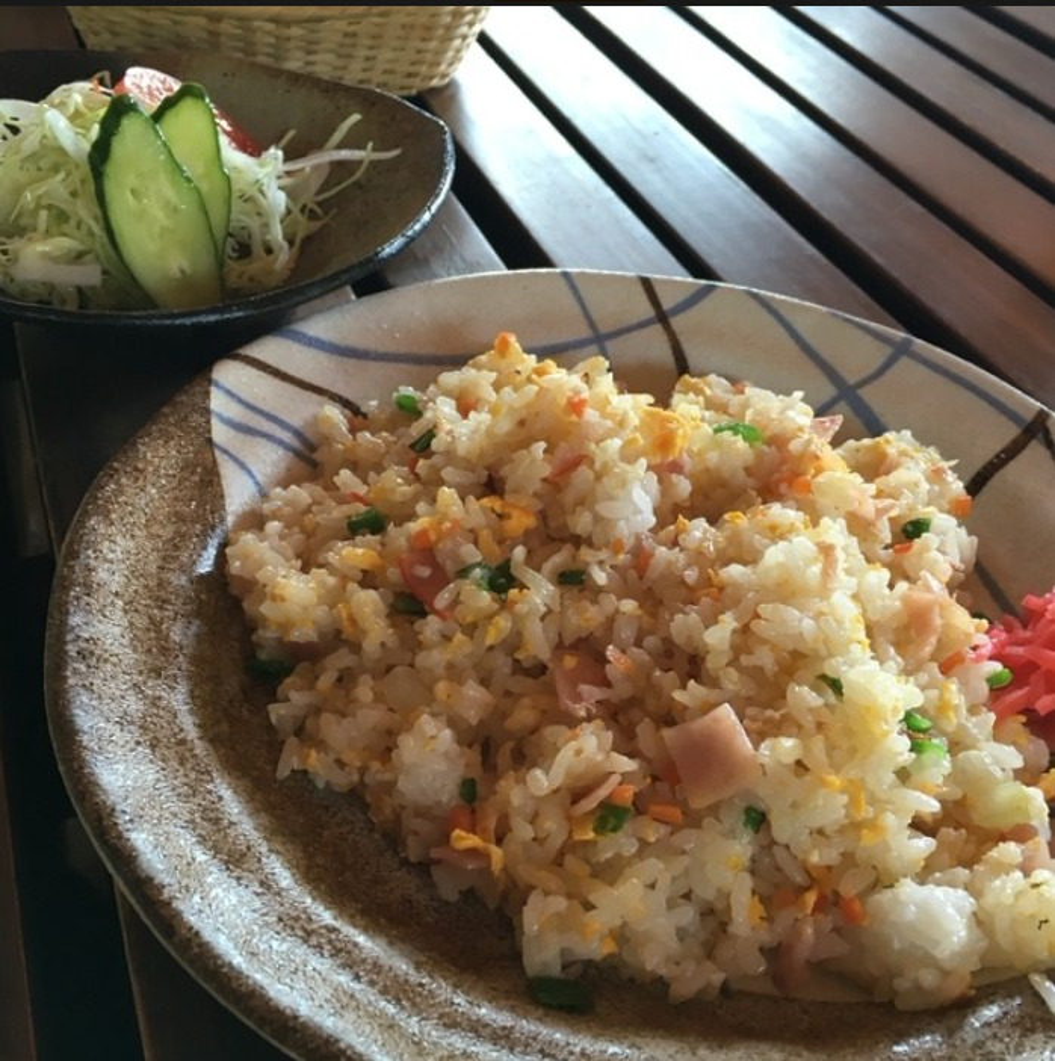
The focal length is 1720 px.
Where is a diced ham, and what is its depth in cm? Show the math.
Location: (712, 756)
Edges: (702, 715), (724, 798)
Size in the image = sqrt((724 - 702)**2 + (798 - 715)**2) = 86 px
Real size ~ 2.0 cm
Distance = focal length * real size / size in the image = 1720 * 2.0 / 86 = 40.0 cm
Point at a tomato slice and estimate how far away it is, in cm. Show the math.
Location: (168, 85)
Edges: (124, 73), (262, 147)
Size in the image = sqrt((262 - 124)**2 + (147 - 73)**2) = 157 px
Real size ~ 5.1 cm
Distance = focal length * real size / size in the image = 1720 * 5.1 / 157 = 55.9 cm
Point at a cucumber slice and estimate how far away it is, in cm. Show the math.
Location: (153, 210)
Edges: (108, 105), (195, 306)
Size in the image = sqrt((195 - 108)**2 + (306 - 105)**2) = 219 px
Real size ~ 6.4 cm
Distance = focal length * real size / size in the image = 1720 * 6.4 / 219 = 50.3 cm
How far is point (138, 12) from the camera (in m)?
0.622
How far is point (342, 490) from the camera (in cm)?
45.1
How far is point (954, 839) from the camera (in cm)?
40.3
